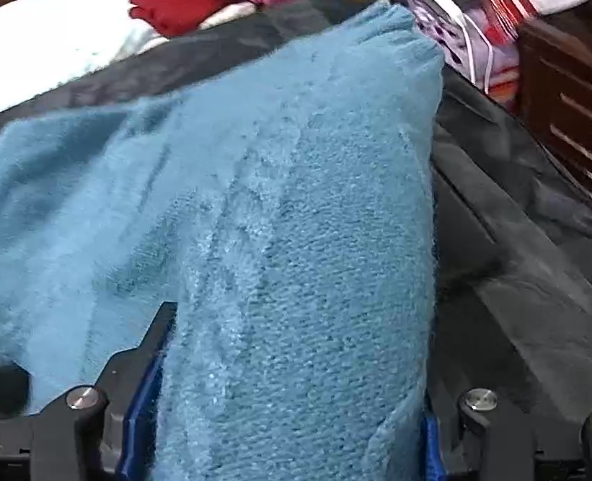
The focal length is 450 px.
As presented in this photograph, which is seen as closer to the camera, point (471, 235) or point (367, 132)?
point (367, 132)

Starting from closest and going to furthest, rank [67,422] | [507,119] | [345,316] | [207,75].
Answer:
[67,422]
[345,316]
[507,119]
[207,75]

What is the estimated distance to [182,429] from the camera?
84 millimetres

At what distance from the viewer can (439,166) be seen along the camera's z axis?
0.232 meters

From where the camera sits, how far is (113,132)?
0.222m

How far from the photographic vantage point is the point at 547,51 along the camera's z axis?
71.7 centimetres

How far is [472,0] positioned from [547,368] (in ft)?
3.155

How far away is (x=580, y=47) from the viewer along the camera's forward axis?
2.136ft

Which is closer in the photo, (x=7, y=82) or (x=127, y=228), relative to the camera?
(x=127, y=228)

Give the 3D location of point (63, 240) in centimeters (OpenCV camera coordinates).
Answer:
(-10.6, 0.2, 18.2)

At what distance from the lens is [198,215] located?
0.425 feet

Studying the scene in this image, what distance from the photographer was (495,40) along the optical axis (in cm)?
80.2

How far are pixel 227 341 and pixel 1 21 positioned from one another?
73.67 inches

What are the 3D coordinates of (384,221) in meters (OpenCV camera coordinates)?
(0.023, -0.005, 0.113)

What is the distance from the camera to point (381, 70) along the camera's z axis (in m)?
0.155

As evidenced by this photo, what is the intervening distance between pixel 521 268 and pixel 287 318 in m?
0.135

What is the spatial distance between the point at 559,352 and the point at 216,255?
5.56 inches

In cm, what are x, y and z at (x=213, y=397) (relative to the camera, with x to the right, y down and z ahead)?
(-1.7, 3.3, 8.7)

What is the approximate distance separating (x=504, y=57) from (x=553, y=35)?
133 mm

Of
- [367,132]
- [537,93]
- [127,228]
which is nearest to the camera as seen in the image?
[367,132]

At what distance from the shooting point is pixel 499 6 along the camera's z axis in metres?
0.794

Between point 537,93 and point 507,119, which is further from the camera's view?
point 537,93

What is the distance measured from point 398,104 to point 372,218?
0.052 meters
